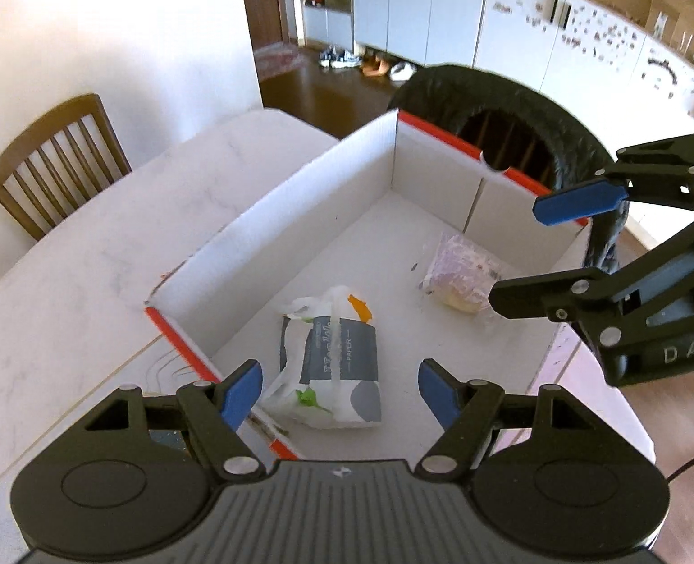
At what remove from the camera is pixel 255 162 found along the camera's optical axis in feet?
1.356

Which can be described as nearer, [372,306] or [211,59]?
[372,306]

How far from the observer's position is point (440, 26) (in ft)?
4.845

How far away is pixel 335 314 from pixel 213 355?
11.8 centimetres

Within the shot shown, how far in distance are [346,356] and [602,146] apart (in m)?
0.547

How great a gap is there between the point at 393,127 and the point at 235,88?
99.9 centimetres

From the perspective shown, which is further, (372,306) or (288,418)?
(372,306)

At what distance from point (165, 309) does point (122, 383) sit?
0.140m

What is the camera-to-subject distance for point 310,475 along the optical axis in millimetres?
57

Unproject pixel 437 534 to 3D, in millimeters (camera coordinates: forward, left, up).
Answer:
(42, -15, -41)

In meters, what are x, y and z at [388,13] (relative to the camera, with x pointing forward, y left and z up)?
(1.637, -0.274, 1.707)

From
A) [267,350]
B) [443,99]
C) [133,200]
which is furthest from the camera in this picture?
[443,99]

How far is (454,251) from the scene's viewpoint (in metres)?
0.298

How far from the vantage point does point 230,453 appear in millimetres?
61

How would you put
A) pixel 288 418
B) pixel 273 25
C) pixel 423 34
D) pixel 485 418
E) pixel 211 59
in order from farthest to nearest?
pixel 273 25
pixel 423 34
pixel 211 59
pixel 288 418
pixel 485 418

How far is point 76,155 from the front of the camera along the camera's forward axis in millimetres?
719

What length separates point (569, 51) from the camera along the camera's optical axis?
1031 mm

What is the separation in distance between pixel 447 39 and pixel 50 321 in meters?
2.108

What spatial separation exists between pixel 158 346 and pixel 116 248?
0.158m

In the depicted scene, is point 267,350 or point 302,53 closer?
point 267,350

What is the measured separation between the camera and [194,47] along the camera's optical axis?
785 mm

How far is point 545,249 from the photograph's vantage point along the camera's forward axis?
282mm

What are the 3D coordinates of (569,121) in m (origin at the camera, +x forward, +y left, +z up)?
(0.438, -0.381, 0.274)
